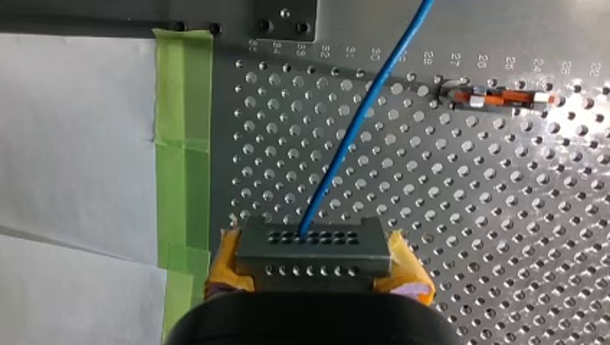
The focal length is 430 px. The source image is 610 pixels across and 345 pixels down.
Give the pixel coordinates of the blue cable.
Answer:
(360, 121)

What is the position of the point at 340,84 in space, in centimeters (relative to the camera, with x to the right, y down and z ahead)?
(2.7, -8.1, 35.0)

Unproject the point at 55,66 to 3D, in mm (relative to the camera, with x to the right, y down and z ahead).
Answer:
(-225, -106, 390)

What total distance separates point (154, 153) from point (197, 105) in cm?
6.1

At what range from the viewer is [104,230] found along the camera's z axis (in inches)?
16.44

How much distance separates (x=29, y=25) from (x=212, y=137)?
0.641 feet

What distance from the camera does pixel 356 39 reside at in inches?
13.41

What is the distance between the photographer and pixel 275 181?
1.238ft

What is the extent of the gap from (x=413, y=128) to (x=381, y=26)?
0.083 meters

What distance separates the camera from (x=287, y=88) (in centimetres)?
35.8

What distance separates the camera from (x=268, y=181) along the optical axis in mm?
378

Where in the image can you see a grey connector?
[312, 249]

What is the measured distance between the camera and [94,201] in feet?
1.353

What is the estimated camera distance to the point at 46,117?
1.320 feet

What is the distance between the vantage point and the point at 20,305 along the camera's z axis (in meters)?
0.463

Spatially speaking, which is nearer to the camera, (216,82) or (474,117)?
(474,117)

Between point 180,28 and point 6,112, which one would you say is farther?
point 6,112

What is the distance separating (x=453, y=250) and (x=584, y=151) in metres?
0.125

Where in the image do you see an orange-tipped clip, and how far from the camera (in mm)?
[505,97], 187 mm

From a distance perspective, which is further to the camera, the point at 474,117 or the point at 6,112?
the point at 6,112
